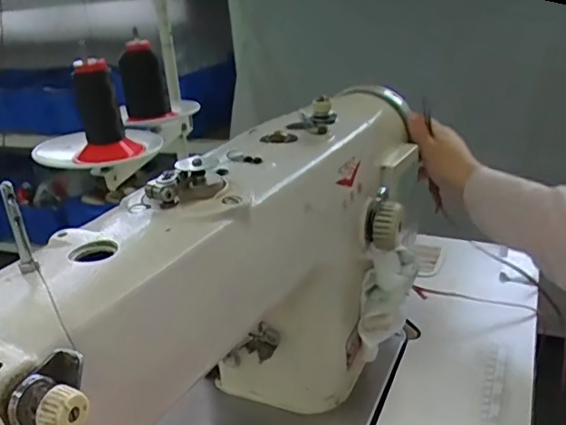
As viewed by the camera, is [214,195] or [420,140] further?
[420,140]

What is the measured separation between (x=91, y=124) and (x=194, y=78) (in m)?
1.147

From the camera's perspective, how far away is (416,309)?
539 mm

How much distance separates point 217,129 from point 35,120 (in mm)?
891

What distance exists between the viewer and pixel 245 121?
156.2 centimetres

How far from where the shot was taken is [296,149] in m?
0.401

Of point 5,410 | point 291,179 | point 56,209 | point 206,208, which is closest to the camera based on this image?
point 5,410

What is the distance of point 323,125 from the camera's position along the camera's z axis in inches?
16.13

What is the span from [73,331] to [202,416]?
0.285 metres

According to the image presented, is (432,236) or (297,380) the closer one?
(297,380)

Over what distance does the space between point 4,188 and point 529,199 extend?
1.411ft

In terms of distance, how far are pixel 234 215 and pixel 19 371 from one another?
13.6cm

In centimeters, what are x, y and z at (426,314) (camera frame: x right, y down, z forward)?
(14.4, 10.3, 54.0)

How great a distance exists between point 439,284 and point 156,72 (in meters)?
0.420

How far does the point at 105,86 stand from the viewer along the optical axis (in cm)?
51.6

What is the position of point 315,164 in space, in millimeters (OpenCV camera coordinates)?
(22, -33, 368)

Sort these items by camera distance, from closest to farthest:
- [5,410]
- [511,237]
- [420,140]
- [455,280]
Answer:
[5,410] → [511,237] → [420,140] → [455,280]

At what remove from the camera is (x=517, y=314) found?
1.833ft

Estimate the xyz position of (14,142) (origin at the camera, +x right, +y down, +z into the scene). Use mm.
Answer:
(-962, -250, 1937)

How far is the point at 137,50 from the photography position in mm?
619

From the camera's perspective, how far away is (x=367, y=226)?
1.521ft

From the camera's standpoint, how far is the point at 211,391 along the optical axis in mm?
480

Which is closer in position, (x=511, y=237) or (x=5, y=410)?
(x=5, y=410)
